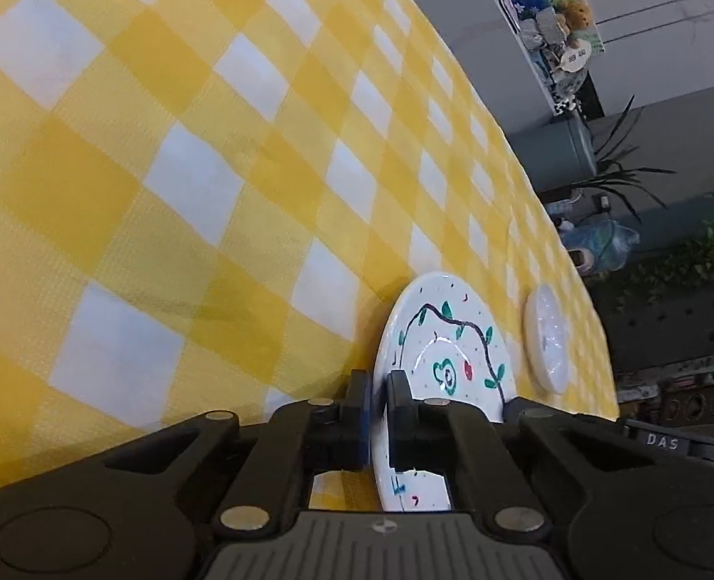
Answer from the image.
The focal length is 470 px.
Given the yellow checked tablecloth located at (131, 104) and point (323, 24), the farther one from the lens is point (323, 24).
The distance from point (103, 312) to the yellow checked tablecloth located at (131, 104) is 5.8 centimeters.
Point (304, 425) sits 10.0 centimeters from the camera.
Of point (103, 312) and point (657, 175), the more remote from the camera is point (657, 175).
